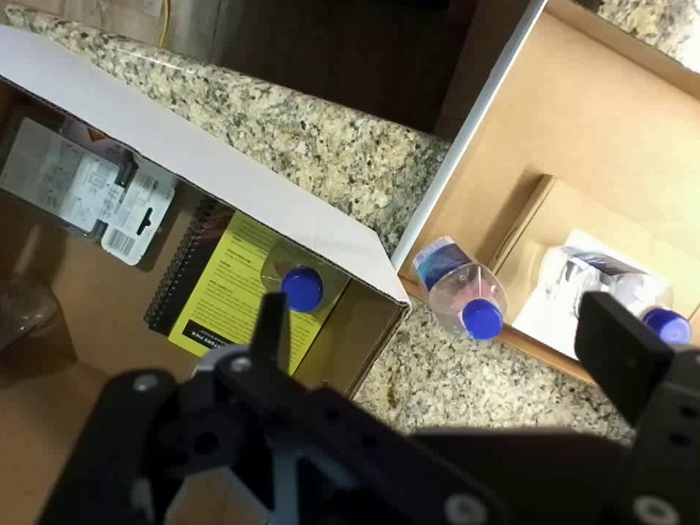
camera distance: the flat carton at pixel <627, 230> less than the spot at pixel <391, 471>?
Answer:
no
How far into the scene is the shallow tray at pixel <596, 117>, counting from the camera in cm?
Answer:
57.3 centimeters
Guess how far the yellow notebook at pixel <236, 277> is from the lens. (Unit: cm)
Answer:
55.9 centimeters
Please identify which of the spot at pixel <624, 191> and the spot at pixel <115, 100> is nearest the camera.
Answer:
the spot at pixel <115, 100>
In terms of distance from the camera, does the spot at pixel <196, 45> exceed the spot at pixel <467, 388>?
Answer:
yes
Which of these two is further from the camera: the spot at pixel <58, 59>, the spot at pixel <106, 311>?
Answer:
the spot at pixel <106, 311>
